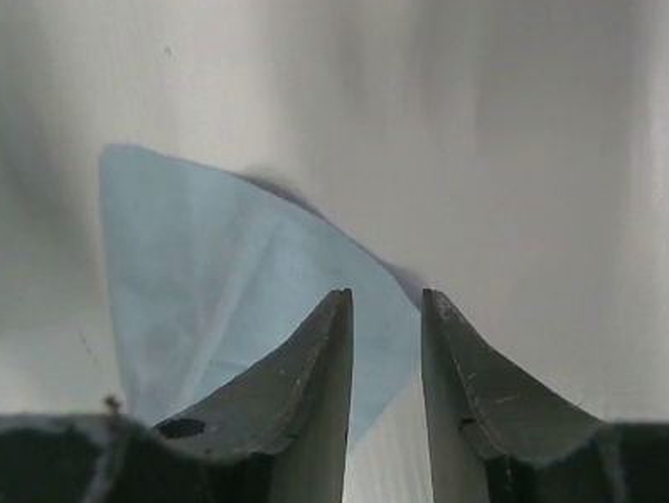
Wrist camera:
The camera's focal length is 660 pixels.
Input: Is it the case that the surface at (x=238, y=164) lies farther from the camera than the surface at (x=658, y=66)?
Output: yes
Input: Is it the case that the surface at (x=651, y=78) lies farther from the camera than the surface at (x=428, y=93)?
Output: no
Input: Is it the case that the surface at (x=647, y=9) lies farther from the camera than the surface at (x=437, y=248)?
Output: no
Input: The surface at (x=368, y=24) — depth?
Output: approx. 0.170 m
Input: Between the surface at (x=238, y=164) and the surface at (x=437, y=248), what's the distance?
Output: approx. 0.067 m
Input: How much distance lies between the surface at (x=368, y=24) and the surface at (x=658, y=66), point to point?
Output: approx. 0.073 m
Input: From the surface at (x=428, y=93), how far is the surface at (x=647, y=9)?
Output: approx. 0.056 m
